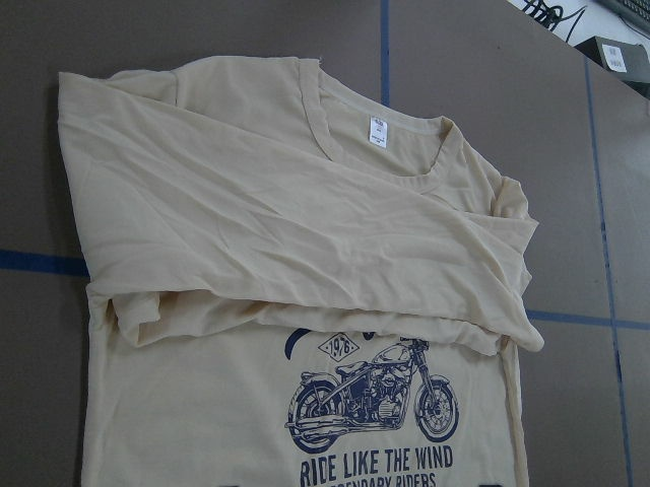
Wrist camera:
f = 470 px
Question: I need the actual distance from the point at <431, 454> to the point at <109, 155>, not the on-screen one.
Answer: About 33.8 cm apart.

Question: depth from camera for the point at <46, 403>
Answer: Roughly 25.1 cm.

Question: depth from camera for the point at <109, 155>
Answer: Looks like 29.1 cm.

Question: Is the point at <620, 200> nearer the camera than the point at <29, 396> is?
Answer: no

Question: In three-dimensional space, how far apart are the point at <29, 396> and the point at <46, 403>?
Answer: The distance is about 0.9 cm.

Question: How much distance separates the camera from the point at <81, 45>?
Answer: 29.5 cm or so.

